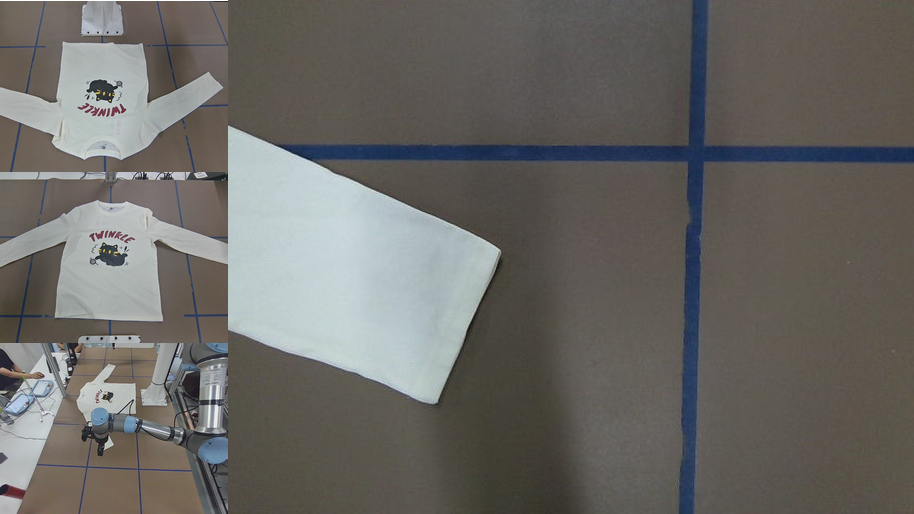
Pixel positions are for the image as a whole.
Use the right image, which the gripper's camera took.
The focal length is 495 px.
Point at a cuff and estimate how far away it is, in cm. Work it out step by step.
Location: (456, 341)
Opposite edges: (420, 400), (490, 243)
Size in pixels = √((490 - 420)² + (400 - 243)²) = 172 px
Real size ≈ 11.7 cm
Depth = focal length × real size / size in pixels = 495 × 11.7 / 172 = 33.7 cm
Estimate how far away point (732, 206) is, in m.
0.323
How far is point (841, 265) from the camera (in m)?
0.322
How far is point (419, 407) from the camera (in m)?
0.343
